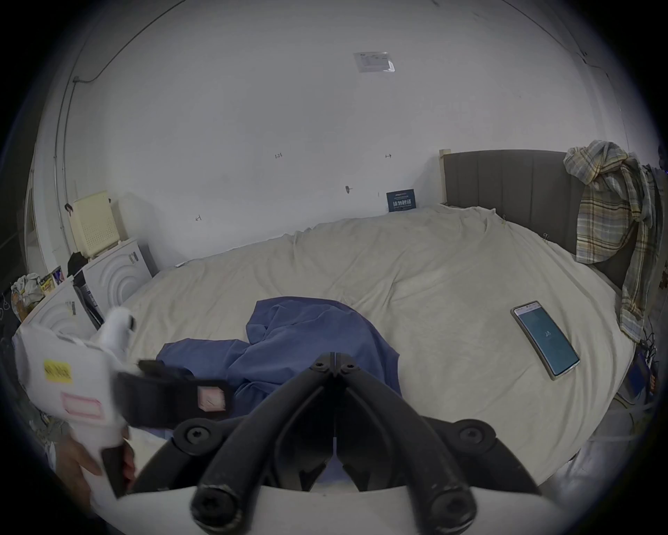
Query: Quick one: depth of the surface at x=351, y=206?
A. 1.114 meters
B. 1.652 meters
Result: A
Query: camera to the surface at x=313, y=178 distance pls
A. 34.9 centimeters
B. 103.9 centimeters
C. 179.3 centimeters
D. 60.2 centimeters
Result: B
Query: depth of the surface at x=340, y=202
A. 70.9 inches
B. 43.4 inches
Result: B
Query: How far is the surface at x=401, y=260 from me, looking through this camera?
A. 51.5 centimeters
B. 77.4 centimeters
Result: A
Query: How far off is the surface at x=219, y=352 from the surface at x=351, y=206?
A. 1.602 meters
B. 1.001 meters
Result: B
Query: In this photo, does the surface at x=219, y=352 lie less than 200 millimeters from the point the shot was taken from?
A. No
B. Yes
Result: A
